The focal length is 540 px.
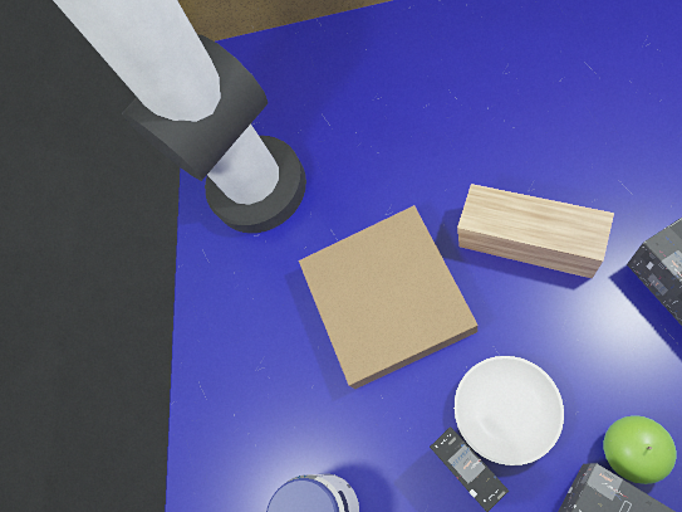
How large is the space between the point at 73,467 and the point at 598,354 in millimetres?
1289

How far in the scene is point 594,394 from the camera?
582 mm

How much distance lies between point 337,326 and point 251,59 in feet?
1.571

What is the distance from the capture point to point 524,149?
2.318ft

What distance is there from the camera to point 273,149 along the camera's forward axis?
757 mm

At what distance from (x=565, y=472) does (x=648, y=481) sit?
0.081 metres

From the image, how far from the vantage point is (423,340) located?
0.611 meters

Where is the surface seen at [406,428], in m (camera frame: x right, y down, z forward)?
(0.075, 0.198, 0.616)

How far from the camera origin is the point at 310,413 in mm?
648

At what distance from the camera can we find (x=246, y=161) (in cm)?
65.7

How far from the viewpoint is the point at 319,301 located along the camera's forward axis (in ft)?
2.159

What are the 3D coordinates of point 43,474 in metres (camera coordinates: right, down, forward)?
(-0.744, 0.547, 1.369)

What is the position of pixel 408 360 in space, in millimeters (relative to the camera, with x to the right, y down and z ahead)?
(79, 121, 622)

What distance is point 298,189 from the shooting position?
73.2 cm

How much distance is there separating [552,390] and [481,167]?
0.298 meters

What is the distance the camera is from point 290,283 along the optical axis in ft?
2.348
